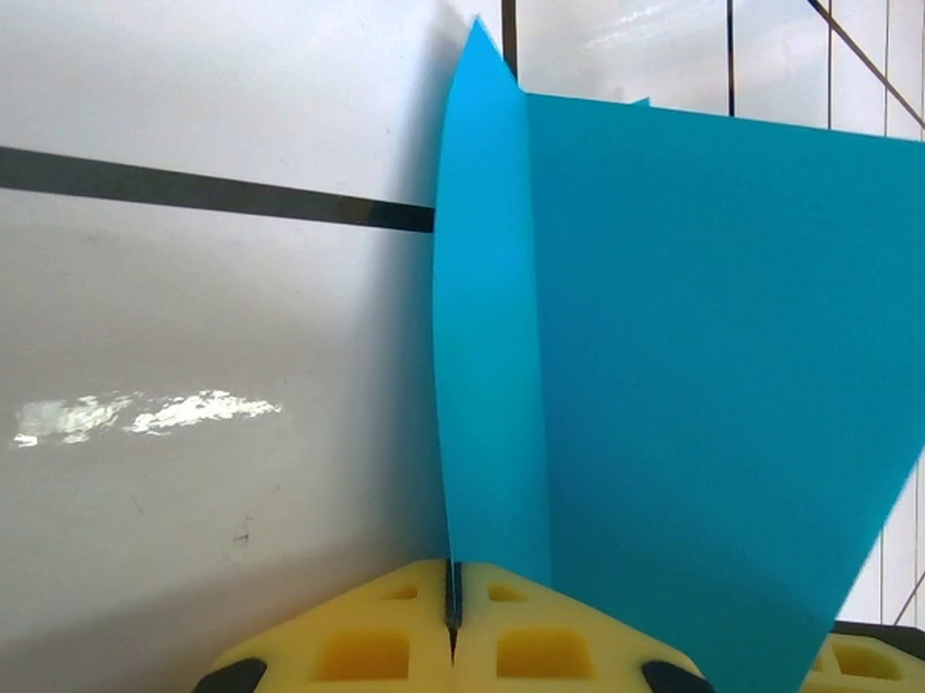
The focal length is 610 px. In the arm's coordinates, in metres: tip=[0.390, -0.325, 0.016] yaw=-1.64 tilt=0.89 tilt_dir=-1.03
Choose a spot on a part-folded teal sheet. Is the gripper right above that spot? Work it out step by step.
Part-folded teal sheet: at (687, 302)
Spot straight below the gripper: (429, 583)
Gap right in the image ≈ 0.029 m
Gap up in the image ≈ 0.045 m
Image right, in the arm's axes = (cos(yaw), sin(yaw)) = (cos(-1.64), sin(-1.64)) = (-0.069, -0.998)
Image up, in the arm's axes = (-sin(yaw), cos(yaw)) = (0.998, -0.069)
Move = gap right · image right + gap up · image up = 0.029 · (-0.069, -0.998) + 0.045 · (0.998, -0.069) = (0.043, -0.032) m
New position = tip + move = (0.390, -0.325) + (0.043, -0.032) = (0.433, -0.357) m
Distance to move = √(0.043² + (-0.032)²) = 0.054 m
Lined up (within 0.02 m)? 0.054 ≥ 0.02, so no
